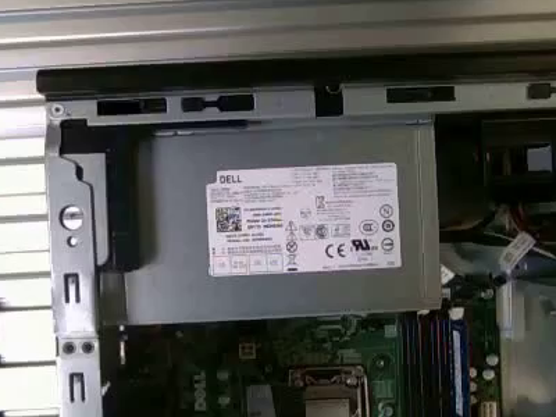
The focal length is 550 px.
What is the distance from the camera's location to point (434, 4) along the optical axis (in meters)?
0.394

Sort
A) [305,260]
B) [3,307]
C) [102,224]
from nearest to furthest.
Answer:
[102,224] → [305,260] → [3,307]

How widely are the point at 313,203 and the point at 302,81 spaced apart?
48 millimetres

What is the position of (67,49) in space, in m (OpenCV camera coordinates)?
(-0.144, -0.109, 0.370)

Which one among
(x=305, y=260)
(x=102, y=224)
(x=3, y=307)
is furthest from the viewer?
(x=3, y=307)

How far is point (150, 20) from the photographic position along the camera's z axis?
37.5cm

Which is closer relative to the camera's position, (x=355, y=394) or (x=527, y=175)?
(x=527, y=175)

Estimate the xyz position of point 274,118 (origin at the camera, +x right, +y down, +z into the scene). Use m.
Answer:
(-0.002, -0.035, 0.216)

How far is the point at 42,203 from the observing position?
0.366 metres

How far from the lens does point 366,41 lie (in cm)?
38.9

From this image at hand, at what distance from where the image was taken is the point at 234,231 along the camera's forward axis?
8.76 inches

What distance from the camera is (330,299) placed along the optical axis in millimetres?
226

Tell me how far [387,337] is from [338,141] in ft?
0.625

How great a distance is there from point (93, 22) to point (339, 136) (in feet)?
0.756

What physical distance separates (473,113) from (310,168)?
6.7cm

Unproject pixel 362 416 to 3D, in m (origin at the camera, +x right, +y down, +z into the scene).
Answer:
(0.056, 0.139, 0.366)

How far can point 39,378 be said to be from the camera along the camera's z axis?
36.2 cm

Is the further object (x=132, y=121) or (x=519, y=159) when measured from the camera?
(x=519, y=159)

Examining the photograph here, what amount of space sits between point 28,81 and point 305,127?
0.236 m

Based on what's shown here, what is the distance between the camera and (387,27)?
390 millimetres

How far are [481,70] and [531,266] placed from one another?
0.205m

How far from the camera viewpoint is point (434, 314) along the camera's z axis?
0.364 metres

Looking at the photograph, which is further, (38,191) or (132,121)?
(38,191)
